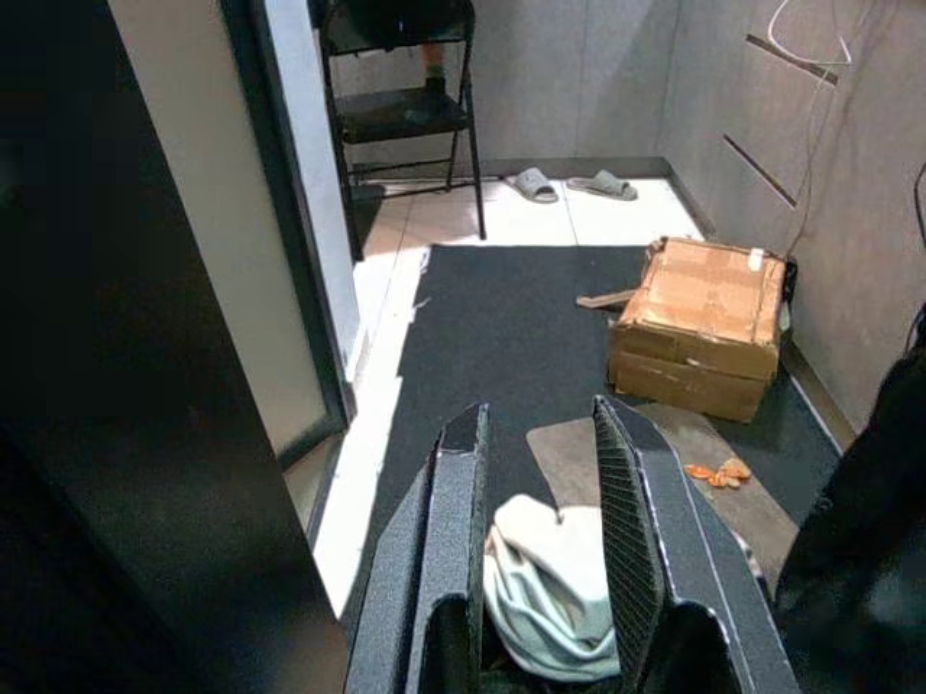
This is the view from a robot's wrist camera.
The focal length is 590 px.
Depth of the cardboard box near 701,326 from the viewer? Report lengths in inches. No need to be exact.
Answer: 43 in.
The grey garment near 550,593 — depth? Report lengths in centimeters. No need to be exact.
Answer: 36 cm.
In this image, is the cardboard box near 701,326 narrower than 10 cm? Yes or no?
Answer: No.
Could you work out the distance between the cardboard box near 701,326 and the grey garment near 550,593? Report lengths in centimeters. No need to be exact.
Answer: 85 cm.
